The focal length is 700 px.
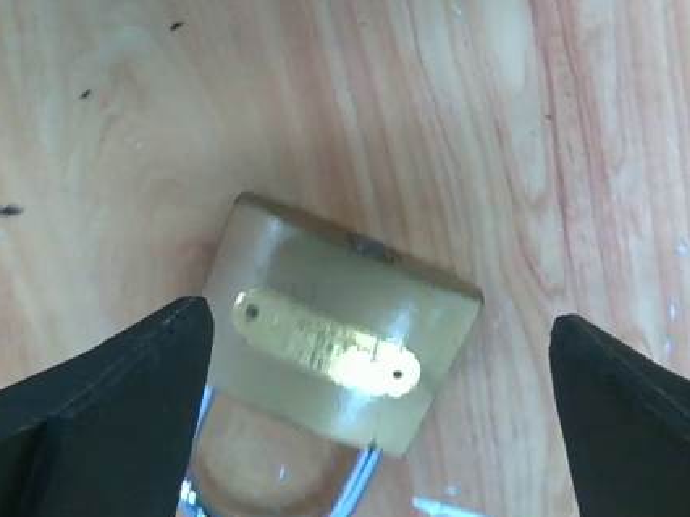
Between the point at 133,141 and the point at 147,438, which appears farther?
the point at 133,141

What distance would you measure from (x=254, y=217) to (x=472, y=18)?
2.87 inches

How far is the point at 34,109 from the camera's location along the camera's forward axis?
18.3cm

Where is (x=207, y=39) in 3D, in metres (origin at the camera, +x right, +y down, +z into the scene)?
(-0.034, -0.054, 0.173)

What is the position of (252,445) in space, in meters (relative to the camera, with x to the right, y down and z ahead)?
(-0.026, 0.054, 0.206)

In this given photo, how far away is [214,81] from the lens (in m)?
0.176

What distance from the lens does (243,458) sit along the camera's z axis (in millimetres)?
207

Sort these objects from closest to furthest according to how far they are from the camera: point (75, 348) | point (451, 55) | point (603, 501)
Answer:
point (603, 501)
point (451, 55)
point (75, 348)

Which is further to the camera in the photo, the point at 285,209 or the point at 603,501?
the point at 285,209

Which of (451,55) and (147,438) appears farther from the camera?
(451,55)

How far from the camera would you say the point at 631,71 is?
0.165 m

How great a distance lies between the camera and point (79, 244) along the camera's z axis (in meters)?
0.193

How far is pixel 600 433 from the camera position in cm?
11.4

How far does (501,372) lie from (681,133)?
78 mm

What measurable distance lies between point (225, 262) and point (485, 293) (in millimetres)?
69

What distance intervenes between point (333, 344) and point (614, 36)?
0.338 feet

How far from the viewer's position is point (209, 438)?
0.207 meters

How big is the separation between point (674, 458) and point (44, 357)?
174mm

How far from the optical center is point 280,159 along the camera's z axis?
0.180 m

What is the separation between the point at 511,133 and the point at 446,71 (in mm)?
22

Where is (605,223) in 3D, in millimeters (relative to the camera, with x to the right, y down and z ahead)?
(67, -9, 176)

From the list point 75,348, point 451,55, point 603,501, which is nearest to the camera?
point 603,501

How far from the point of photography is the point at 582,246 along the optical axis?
179 mm
